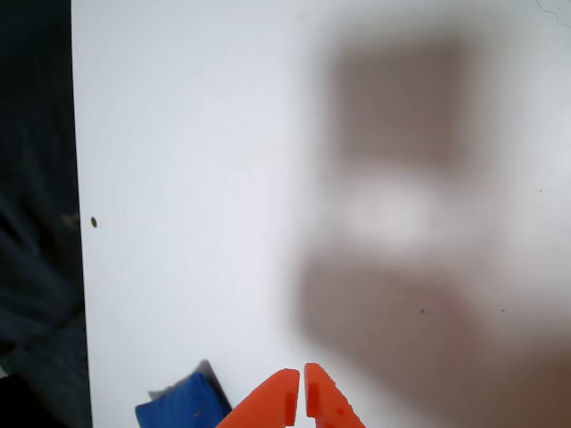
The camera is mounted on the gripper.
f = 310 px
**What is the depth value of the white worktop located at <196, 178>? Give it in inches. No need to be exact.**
6 in.

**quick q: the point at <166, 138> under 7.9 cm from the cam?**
No.

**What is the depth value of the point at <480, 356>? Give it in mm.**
I'd say 82 mm.

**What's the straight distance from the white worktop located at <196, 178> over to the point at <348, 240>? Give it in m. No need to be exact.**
0.08 m or so.

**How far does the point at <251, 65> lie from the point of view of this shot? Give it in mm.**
Depth: 117 mm.

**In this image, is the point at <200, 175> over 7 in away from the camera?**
No.

